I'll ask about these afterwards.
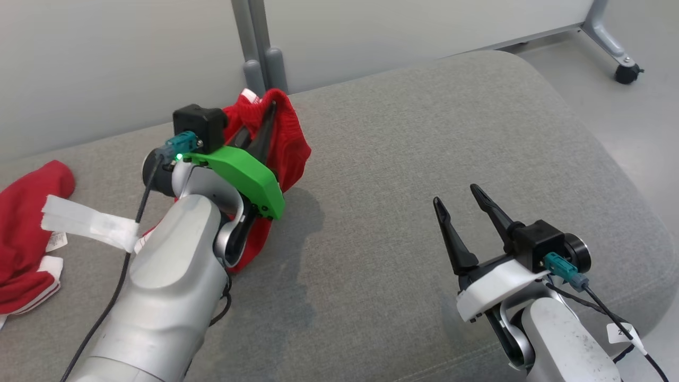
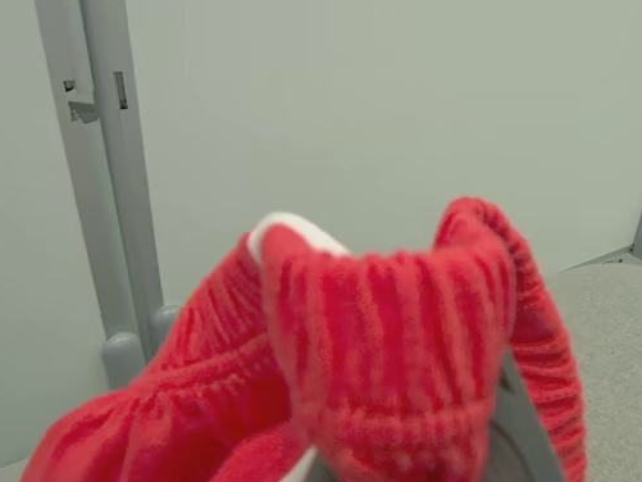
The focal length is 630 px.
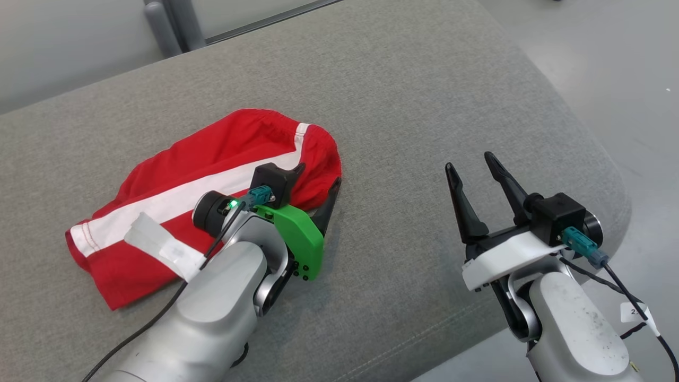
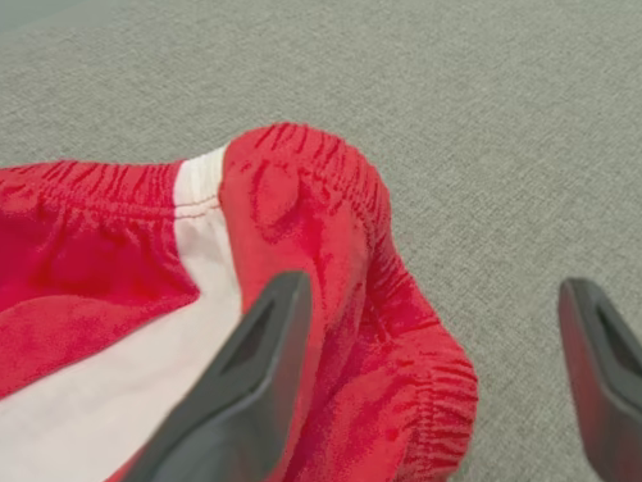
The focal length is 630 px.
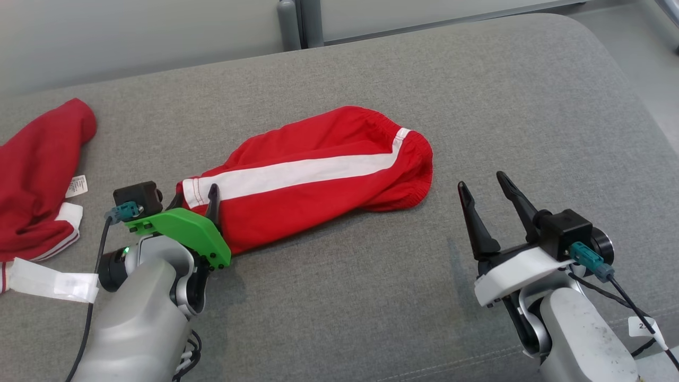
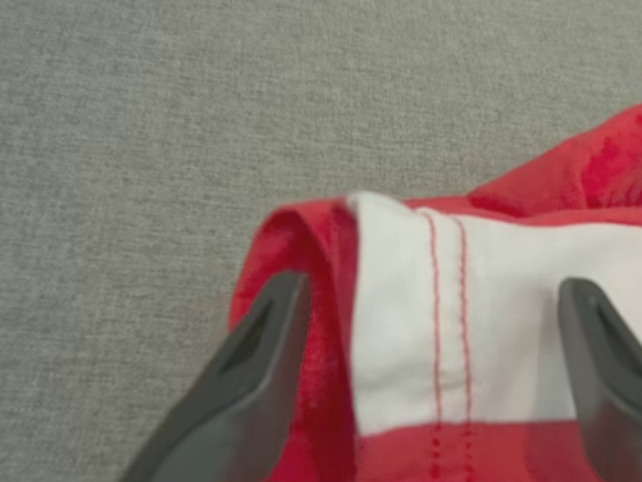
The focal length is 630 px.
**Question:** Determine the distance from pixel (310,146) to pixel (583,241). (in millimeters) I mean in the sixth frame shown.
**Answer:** 87 mm

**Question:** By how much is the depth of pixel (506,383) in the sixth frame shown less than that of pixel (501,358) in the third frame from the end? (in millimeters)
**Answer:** 80 mm

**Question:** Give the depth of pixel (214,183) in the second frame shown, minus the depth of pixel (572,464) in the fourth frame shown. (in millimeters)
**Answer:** 519 mm

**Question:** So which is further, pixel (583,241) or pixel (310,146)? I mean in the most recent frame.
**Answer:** pixel (310,146)

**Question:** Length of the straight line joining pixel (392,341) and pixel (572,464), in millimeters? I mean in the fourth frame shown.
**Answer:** 58 mm

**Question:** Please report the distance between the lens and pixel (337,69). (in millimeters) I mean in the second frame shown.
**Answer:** 681 mm

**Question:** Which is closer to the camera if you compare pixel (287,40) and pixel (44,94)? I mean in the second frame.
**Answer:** pixel (44,94)

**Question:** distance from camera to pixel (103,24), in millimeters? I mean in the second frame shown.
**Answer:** 554 mm

